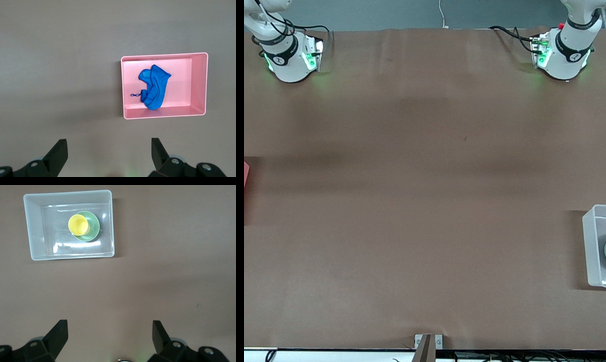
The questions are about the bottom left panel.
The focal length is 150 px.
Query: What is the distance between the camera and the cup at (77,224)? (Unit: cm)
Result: 56.6 centimetres.
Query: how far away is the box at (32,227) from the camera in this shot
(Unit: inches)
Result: 22.3 inches.
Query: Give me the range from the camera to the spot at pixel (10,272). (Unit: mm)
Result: 669 millimetres.
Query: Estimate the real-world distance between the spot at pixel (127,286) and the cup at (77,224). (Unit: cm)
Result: 34.0 centimetres.
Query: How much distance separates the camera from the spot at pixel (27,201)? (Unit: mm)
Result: 547 millimetres.
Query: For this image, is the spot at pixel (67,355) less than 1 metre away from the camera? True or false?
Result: True.
